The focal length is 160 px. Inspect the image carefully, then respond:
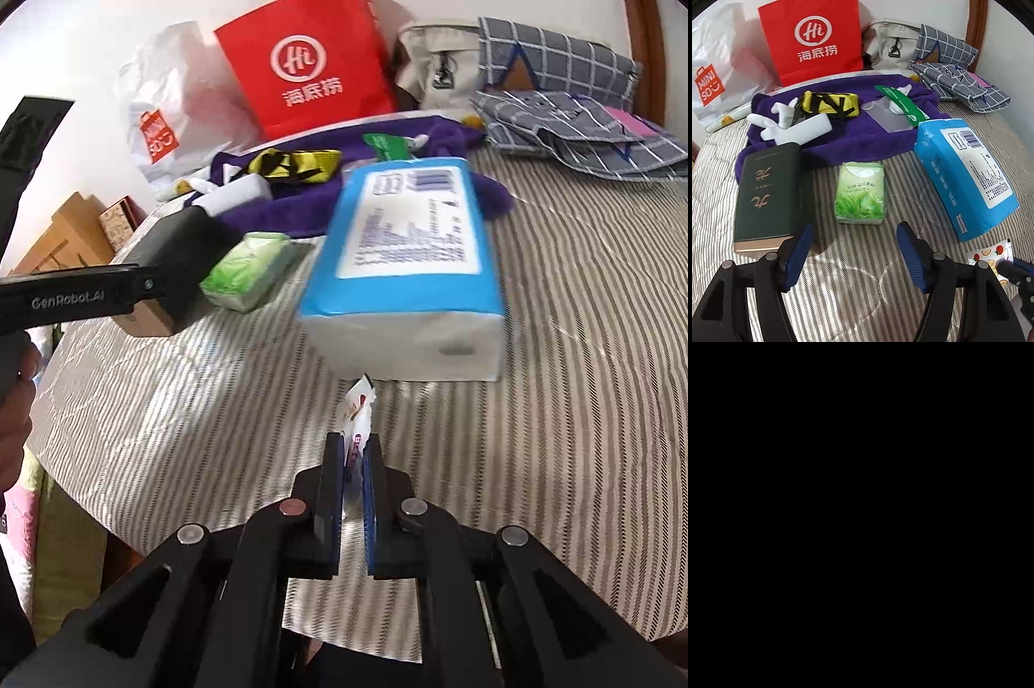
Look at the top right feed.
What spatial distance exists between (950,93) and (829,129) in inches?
11.79

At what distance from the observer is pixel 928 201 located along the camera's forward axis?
0.197 metres

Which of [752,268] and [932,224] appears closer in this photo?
[752,268]

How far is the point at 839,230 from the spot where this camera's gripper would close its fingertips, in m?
0.059

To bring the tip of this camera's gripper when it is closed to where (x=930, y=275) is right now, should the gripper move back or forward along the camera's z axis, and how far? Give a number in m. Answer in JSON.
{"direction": "back", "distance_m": 0.067}

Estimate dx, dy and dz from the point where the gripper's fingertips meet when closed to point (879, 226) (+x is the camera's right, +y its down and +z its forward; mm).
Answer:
(26, 21, 53)

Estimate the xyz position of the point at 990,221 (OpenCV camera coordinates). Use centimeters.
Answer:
(12.8, 4.7, 11.8)

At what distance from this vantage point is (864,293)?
0.447 ft

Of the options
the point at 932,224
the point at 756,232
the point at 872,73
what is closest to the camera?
the point at 756,232

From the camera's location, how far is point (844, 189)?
18.2cm

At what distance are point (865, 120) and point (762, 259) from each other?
0.851ft

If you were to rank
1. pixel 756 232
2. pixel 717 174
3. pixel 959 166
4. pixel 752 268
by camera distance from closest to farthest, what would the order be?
pixel 752 268 → pixel 756 232 → pixel 959 166 → pixel 717 174

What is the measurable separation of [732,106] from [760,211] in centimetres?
35.4

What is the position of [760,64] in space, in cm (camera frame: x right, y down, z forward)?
(-26.5, -29.0, 29.3)

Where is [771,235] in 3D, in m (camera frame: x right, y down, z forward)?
(-0.076, 0.052, 0.111)

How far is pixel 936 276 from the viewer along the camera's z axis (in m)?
0.058

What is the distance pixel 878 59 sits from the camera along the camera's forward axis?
38.5 centimetres

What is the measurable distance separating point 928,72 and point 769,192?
398mm

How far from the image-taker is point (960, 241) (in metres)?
0.165

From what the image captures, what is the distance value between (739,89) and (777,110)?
164 millimetres

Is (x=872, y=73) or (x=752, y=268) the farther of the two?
(x=872, y=73)

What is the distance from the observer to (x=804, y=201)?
5.94 inches

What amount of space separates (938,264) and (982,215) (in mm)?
100

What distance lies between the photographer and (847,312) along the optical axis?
0.122m

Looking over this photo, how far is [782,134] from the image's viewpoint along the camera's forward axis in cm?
19.7

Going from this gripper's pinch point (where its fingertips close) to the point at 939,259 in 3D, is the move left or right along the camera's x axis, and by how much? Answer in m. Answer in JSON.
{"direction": "right", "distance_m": 0.048}

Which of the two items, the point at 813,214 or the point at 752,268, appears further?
the point at 813,214
